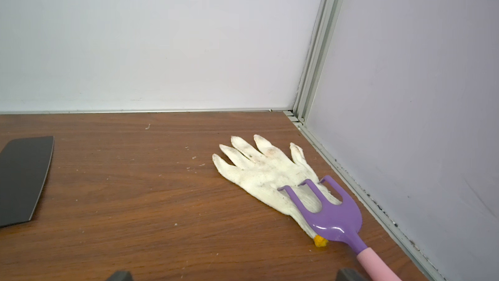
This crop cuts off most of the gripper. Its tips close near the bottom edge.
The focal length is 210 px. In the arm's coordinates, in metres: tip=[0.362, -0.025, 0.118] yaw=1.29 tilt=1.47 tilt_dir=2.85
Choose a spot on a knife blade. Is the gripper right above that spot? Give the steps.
Knife blade: at (9, 182)
Going straight down, the gripper lands: below the image
Gap right in the image ~ -0.273 m
Gap up in the image ~ 0.151 m
Image right, in the arm's axes = (cos(yaw), sin(yaw)) = (cos(1.29), sin(1.29)) = (0.277, 0.961)
Image up, in the arm's axes = (-sin(yaw), cos(yaw)) = (-0.961, 0.277)
Move = gap right * image right + gap up * image up = -0.273 * (0.277, 0.961) + 0.151 * (-0.961, 0.277) = (-0.221, -0.221) m
New position = tip + move = (0.362, -0.025) + (-0.221, -0.221) = (0.141, -0.246) m
Length of the move = sqrt((-0.221)**2 + (-0.221)**2) = 0.313 m
Lined up (within 0.02 m)? 0.313 >= 0.02, so no
